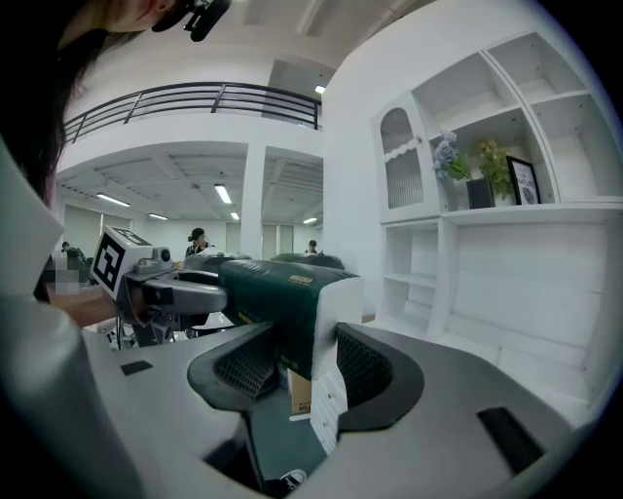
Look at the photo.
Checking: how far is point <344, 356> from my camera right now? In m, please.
0.09
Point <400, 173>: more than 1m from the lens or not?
nope
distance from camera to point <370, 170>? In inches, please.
42
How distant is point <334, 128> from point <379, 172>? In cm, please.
144
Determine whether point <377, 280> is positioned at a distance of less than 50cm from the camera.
nope
